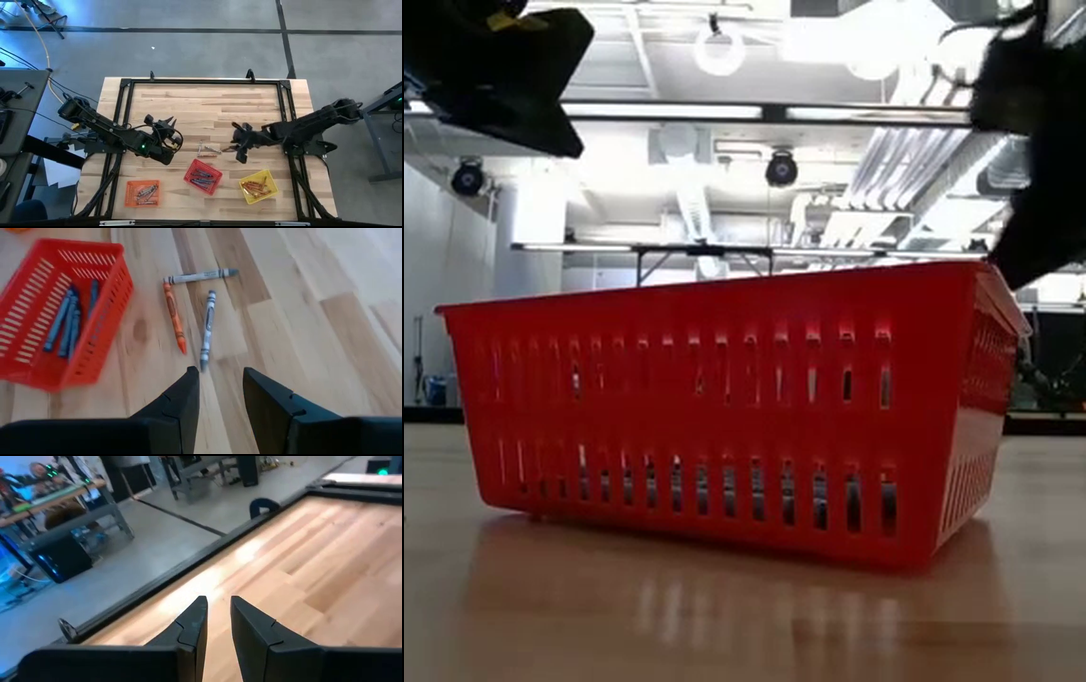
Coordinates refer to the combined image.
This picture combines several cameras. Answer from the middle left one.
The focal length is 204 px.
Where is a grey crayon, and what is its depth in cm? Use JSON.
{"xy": [207, 328], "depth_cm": 21.8}
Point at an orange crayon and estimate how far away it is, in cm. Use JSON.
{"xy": [174, 317], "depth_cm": 22.7}
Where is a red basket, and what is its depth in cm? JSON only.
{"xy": [100, 347], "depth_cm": 21.0}
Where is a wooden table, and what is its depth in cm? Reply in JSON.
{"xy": [301, 322], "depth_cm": 21.2}
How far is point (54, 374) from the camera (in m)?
0.227
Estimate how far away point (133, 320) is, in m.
0.241
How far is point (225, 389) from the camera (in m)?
0.200
